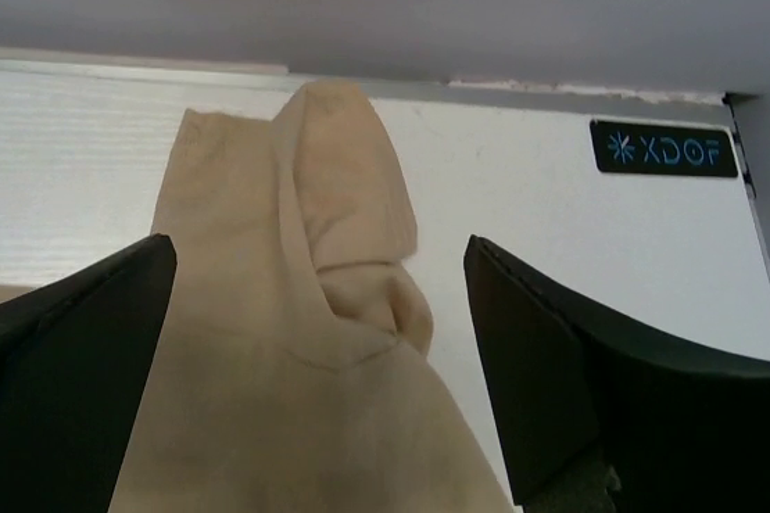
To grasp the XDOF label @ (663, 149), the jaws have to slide right.
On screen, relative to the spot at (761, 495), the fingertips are higher.
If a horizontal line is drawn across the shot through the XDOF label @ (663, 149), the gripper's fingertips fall below it.
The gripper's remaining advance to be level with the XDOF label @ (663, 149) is 15.3 cm.
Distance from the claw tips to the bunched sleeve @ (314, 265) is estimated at 10.9 cm.
